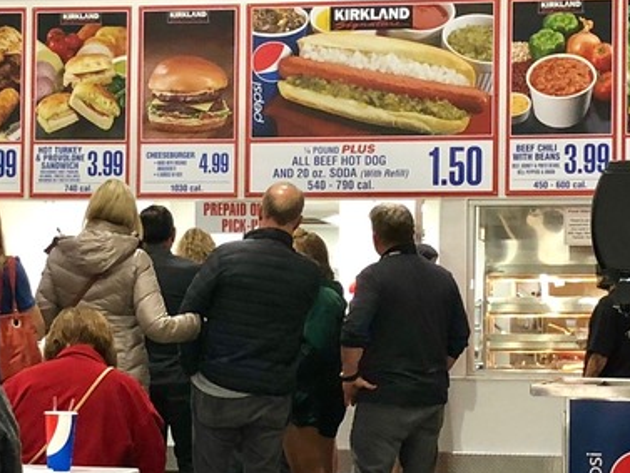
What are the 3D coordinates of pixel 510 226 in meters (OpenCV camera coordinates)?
(1.22, -0.06, 9.49)

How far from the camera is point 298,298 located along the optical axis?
232 inches

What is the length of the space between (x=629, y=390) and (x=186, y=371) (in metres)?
1.79

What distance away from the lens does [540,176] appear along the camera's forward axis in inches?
348

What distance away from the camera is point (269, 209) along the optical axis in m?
5.99

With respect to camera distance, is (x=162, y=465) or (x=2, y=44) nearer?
(x=162, y=465)

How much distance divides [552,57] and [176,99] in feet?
7.35

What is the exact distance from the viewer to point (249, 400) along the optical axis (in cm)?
578

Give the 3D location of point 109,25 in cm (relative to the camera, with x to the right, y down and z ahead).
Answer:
(-125, -128, 915)

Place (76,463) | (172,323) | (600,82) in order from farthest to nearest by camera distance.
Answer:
(600,82), (172,323), (76,463)

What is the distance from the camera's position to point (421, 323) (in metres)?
6.22

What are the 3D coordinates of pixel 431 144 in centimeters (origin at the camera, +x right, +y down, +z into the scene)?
(69, -54, 891)

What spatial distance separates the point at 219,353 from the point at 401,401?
0.81 metres

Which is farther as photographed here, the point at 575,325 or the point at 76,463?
the point at 575,325

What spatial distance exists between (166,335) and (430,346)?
1166 mm

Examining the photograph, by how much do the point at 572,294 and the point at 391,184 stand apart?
1.60 metres

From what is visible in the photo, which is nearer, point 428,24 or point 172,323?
point 172,323

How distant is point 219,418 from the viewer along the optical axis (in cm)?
580

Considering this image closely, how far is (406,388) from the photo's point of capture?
20.1 ft

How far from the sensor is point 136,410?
4283 millimetres

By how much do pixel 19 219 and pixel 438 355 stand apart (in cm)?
470

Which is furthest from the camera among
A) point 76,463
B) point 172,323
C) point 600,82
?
point 600,82

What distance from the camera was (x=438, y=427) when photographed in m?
6.31
